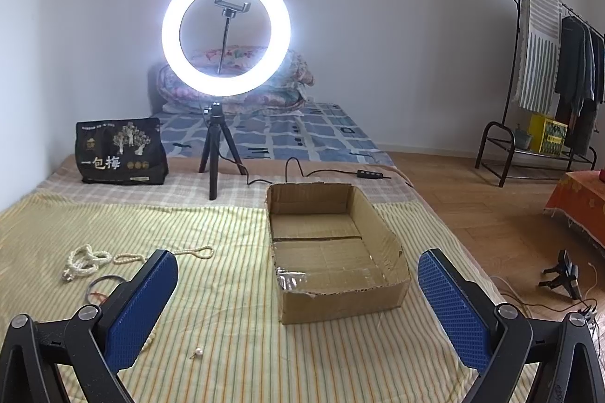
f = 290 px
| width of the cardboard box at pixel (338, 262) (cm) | 19.0 |
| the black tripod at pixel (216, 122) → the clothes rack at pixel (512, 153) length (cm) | 175.9 |
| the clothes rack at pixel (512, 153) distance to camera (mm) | 1452 |
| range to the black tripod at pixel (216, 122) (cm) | 59.1 |
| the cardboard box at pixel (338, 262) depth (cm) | 41.4 |
